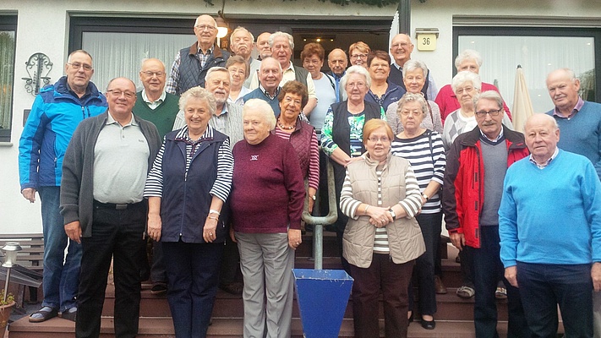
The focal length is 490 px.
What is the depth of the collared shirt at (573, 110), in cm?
352.5
